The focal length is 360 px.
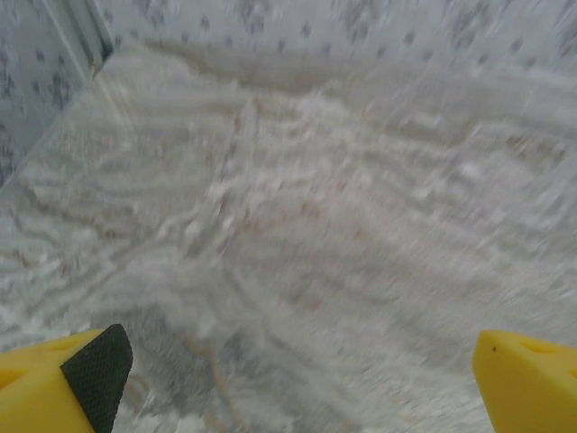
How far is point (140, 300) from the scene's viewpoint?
0.222 meters

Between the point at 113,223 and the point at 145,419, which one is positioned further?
the point at 113,223

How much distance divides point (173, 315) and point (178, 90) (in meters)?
0.235

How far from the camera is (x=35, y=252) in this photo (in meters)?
0.241

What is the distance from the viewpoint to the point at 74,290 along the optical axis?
22.6 centimetres

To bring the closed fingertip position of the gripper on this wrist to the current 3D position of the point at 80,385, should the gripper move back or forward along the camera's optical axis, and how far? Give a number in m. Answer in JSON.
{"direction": "back", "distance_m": 0.018}

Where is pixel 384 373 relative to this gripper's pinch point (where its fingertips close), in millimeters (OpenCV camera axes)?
(50, 53, 106)

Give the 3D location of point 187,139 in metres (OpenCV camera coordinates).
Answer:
(-0.092, -0.068, 0.311)

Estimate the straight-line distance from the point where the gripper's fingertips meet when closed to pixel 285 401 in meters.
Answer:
0.116

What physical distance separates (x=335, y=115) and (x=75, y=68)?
11.66 inches

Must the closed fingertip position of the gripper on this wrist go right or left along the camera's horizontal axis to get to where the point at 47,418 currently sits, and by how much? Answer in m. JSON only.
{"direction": "left", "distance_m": 0.048}

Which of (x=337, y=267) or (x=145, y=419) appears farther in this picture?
(x=337, y=267)

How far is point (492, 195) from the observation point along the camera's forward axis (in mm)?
278

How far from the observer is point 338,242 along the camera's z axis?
0.821 ft

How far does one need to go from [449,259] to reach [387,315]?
6.4 centimetres

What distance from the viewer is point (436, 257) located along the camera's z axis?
244 millimetres

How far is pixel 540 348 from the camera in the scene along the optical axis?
77 millimetres

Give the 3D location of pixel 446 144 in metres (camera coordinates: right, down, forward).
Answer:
(0.136, -0.064, 0.312)

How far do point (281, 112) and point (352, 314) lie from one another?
0.203 m

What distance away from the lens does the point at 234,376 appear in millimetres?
197

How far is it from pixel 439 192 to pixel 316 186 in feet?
0.319

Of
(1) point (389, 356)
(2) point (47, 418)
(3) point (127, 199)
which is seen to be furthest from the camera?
(3) point (127, 199)

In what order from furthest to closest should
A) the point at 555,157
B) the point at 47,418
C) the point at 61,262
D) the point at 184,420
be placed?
the point at 555,157 > the point at 61,262 > the point at 184,420 > the point at 47,418

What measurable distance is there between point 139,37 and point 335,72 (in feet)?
0.783

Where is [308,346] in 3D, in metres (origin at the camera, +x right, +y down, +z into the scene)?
(0.009, 0.076, 0.207)

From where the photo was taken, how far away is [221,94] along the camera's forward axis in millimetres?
350

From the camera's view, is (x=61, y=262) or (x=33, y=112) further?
(x=33, y=112)
